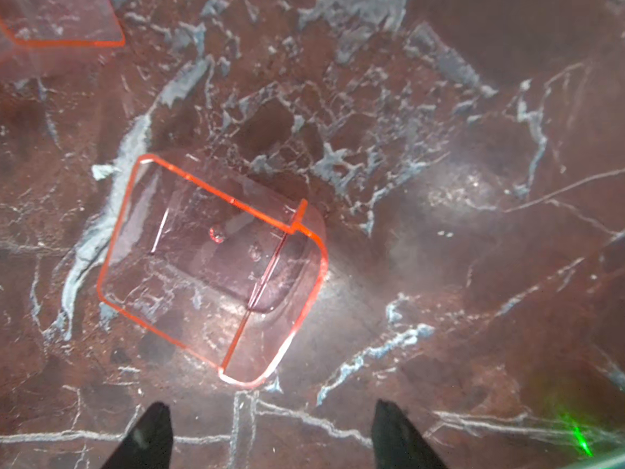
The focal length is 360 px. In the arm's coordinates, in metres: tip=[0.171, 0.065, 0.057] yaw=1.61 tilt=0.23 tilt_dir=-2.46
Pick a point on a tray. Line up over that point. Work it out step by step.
Tray: pixel (213, 268)
Spot straight below the gripper: (290, 313)
Gap right in the picture ≈ -0.030 m
Gap up in the picture ≈ 0.016 m
Picture right, in the arm's axes = (cos(yaw), sin(yaw)) = (cos(1.61), sin(1.61)) = (-0.039, 0.999)
Picture up, in the arm's axes = (-sin(yaw), cos(yaw)) = (-0.999, -0.039)
Move = gap right * picture right + gap up * picture up = -0.030 * (-0.039, 0.999) + 0.016 * (-0.999, -0.039) = (-0.015, -0.031) m
New position = tip + move = (0.171, 0.065) + (-0.015, -0.031) = (0.156, 0.034) m
Length of the move = sqrt((-0.015)^2 + (-0.031)^2) = 0.034 m
Already lined up (within 0.02 m)? 0.034 >= 0.02, so no
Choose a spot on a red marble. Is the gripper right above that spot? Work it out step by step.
Red marble: pixel (546, 147)
Spot straight below the gripper: (290, 313)
Gap right in the picture ≈ 0.079 m
Gap up in the picture ≈ 0.062 m
Picture right, in the arm's axes = (cos(yaw), sin(yaw)) = (cos(1.61), sin(1.61)) = (-0.039, 0.999)
Picture up, in the arm's axes = (-sin(yaw), cos(yaw)) = (-0.999, -0.039)
Move = gap right * picture right + gap up * picture up = 0.079 * (-0.039, 0.999) + 0.062 * (-0.999, -0.039) = (-0.065, 0.077) m
New position = tip + move = (0.171, 0.065) + (-0.065, 0.077) = (0.106, 0.142) m
Length of the move = sqrt((-0.065)^2 + 0.077^2) = 0.101 m
Lined up (within 0.02 m)? 0.101 >= 0.02, so no
